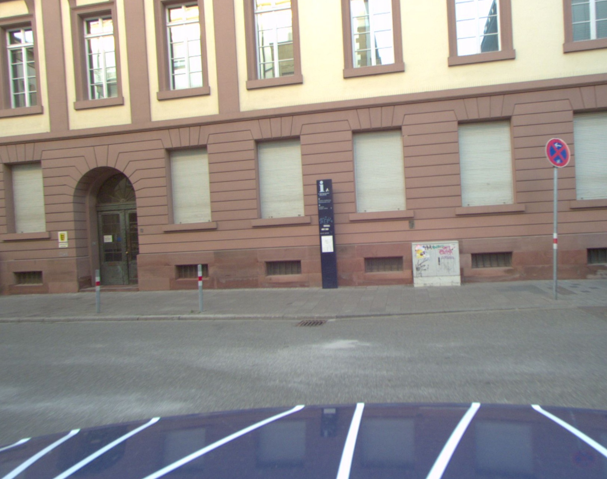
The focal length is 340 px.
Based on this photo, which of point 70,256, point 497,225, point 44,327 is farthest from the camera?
point 70,256

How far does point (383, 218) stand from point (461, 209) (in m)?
2.01

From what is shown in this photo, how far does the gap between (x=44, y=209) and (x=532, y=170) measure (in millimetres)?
13778

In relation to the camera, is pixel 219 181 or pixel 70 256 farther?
pixel 70 256

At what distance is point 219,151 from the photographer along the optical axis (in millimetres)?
9816

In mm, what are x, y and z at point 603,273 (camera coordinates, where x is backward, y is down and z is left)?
(-6938, 805, -7049)

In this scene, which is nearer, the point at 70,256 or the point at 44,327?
the point at 44,327

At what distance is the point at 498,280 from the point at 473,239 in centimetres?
117

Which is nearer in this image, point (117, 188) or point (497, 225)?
point (497, 225)

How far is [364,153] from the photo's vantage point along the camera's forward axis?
8.84 meters

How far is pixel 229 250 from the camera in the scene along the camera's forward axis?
32.6 feet

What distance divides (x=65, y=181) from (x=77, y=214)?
989 millimetres

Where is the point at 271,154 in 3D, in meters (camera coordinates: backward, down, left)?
(-9.63, -2.33, 0.79)

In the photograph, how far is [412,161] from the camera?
8.27 m

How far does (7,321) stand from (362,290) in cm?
824

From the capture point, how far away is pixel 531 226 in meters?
7.44

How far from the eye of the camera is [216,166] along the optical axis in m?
9.93

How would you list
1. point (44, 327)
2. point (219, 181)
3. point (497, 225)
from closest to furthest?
point (497, 225), point (44, 327), point (219, 181)

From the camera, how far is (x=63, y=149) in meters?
11.4

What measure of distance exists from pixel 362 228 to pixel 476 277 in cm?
312

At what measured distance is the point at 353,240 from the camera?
29.0 ft

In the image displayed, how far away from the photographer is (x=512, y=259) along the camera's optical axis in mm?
7644

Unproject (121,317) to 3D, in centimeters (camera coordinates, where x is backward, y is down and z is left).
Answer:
(-855, 174, 396)
